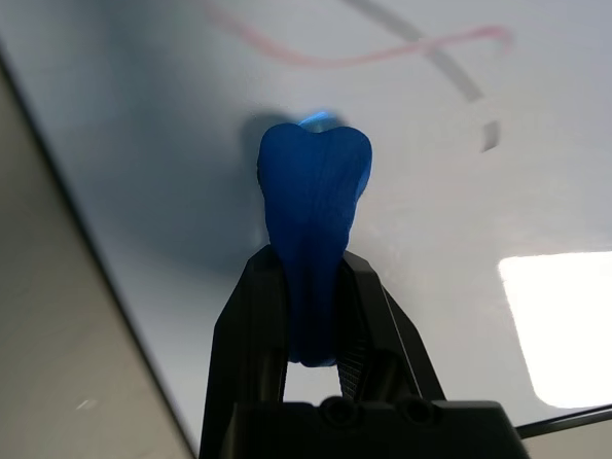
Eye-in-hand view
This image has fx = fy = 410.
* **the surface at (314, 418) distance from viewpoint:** 62 mm.
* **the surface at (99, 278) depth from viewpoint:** 171 mm.
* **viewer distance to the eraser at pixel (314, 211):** 121 mm.
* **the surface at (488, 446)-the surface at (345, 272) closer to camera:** The surface at (488, 446).
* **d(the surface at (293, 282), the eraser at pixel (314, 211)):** 22 mm.
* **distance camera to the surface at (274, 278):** 107 mm.
